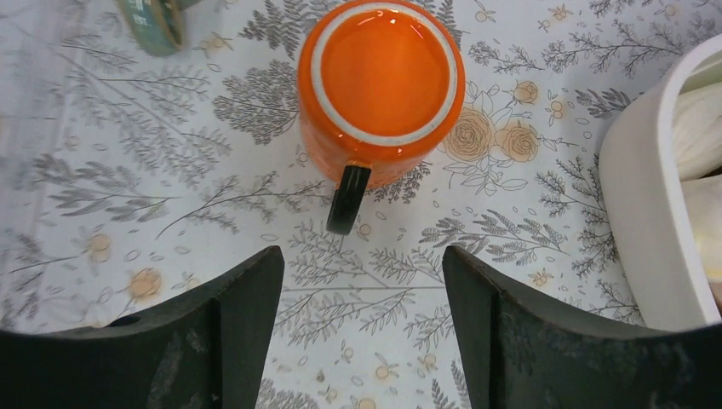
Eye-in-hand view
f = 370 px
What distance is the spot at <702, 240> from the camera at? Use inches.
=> 7.9 in
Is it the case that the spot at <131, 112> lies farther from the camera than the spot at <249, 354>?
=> Yes
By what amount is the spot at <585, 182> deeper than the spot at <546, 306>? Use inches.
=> 7.4 in
